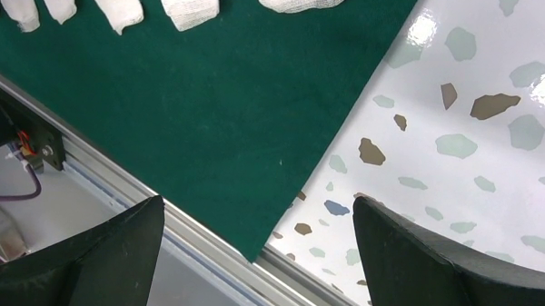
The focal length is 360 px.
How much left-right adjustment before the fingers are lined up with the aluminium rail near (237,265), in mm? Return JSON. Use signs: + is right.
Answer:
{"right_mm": -24}
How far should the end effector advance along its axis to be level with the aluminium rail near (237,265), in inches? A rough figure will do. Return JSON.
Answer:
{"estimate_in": 3}
